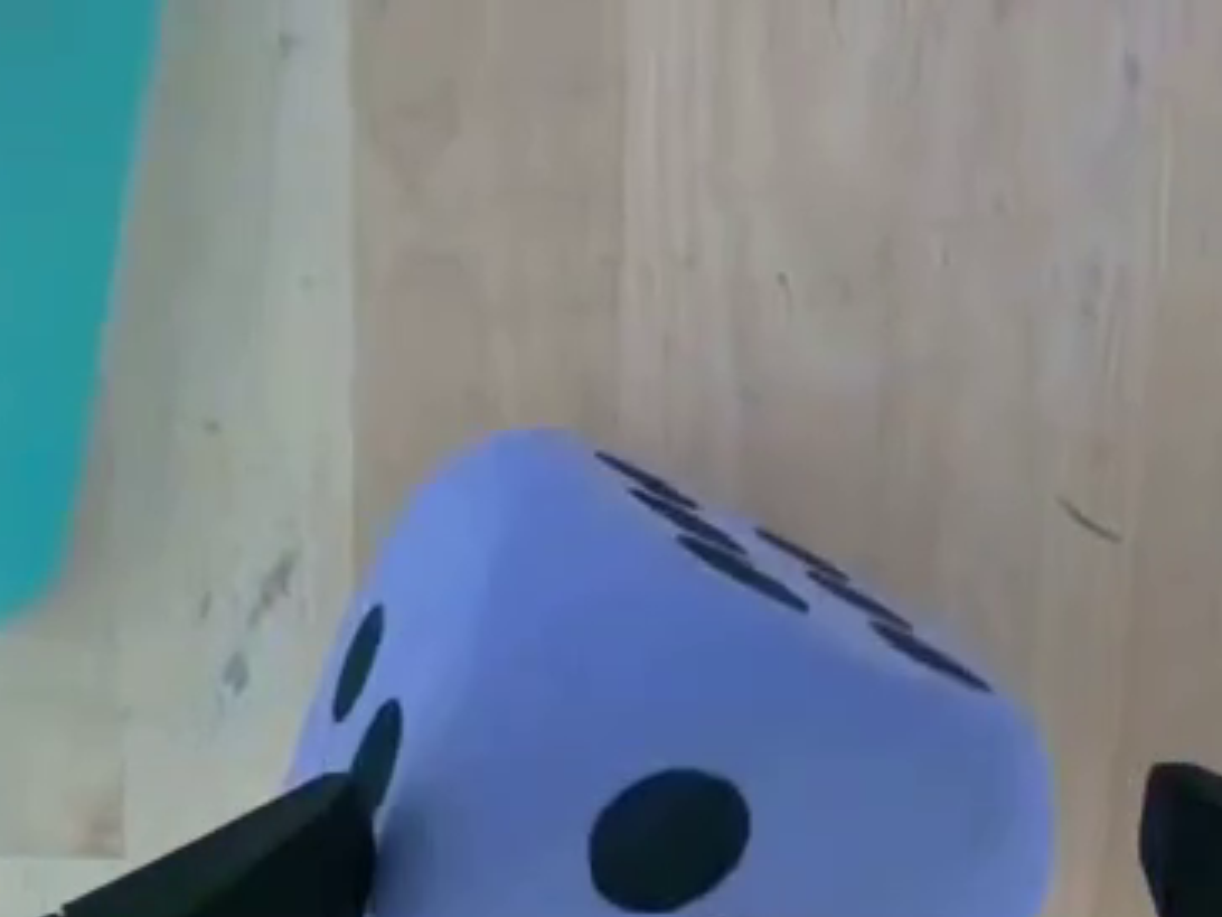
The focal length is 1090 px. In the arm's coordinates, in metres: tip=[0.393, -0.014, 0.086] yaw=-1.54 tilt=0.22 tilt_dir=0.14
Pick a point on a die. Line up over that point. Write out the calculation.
Die: at (699, 774)
Where the gripper would land: (753, 802)
Offset right in the picture ≈ -0.006 m
Offset up in the picture ≈ 0.003 m
Picture right, in the arm's axes = (cos(yaw), sin(yaw)) = (cos(-1.54), sin(-1.54)) = (0.031, -1.000)
Picture up, in the arm's axes = (-sin(yaw), cos(yaw)) = (1.000, 0.031)
Move = offset right · picture right + offset up · picture up = -0.006 · (0.031, -1.000) + 0.003 · (1.000, 0.031) = (0.003, 0.006) m
Goal = tip + move = (0.393, -0.014) + (0.003, 0.006) = (0.396, -0.008) m
Distance to move = √(0.003² + 0.006²) = 0.007 m
Lined up already (within 0.02 m)? 0.007 < 0.02, so yes
